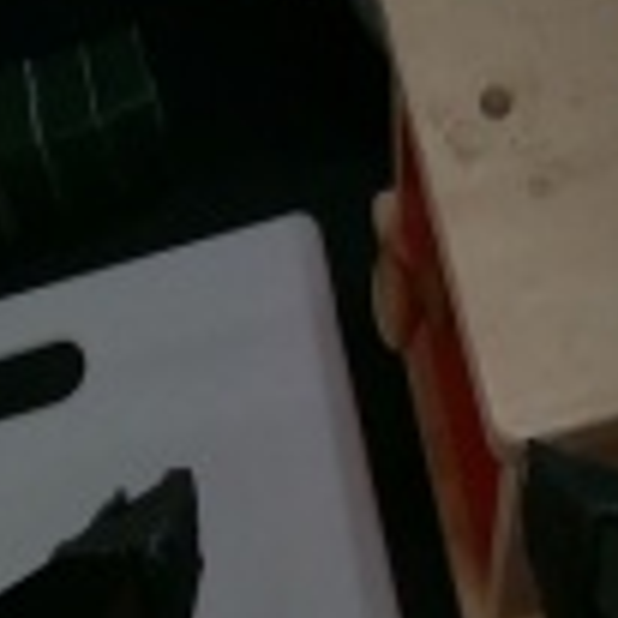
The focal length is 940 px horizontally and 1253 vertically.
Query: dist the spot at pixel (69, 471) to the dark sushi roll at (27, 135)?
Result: 3.6 inches
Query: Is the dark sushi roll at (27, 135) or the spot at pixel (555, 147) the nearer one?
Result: the spot at pixel (555, 147)
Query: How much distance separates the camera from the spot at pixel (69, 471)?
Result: 11.8 inches
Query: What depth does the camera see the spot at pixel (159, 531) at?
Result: 4.7 inches
